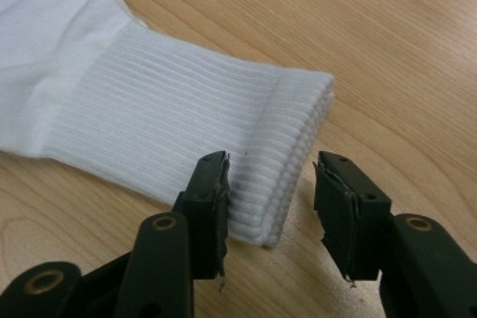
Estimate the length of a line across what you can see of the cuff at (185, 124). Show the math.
Physical size ~ 6.9 cm
Edge pixels: (157, 199), (213, 51)
Size in the image = sqrt((213 - 157)**2 + (199 - 51)**2) = 158 px
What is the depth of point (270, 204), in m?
0.102
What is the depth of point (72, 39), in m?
0.136
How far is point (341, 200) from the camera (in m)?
0.076
